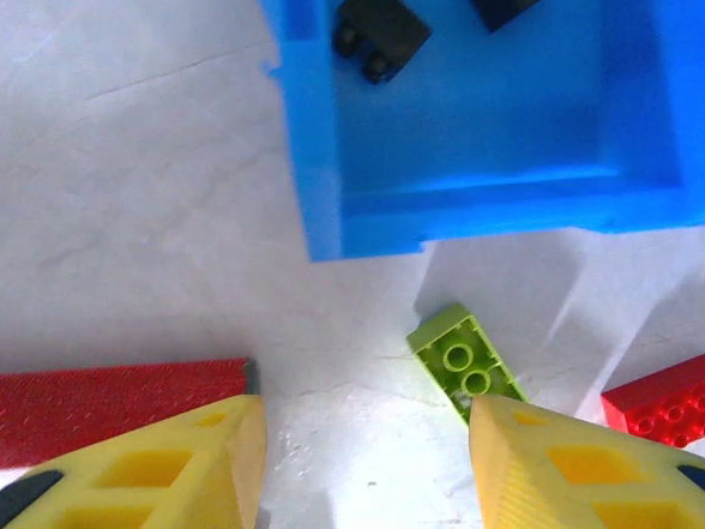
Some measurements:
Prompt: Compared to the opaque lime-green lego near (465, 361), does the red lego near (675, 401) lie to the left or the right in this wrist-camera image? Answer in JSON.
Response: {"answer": "right"}

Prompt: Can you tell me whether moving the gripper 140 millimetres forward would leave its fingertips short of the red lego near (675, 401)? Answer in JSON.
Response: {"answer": false}

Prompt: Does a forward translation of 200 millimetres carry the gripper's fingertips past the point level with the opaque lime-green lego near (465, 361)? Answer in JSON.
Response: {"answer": true}

